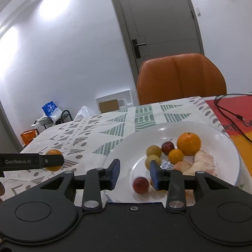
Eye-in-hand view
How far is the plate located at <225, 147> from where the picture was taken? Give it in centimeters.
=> 17.9 cm
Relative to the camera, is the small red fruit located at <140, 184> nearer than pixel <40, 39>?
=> Yes
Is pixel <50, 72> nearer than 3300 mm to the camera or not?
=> Yes
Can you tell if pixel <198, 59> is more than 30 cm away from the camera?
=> Yes
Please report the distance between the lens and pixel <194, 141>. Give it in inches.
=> 8.5 in
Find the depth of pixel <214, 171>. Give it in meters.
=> 0.158 m
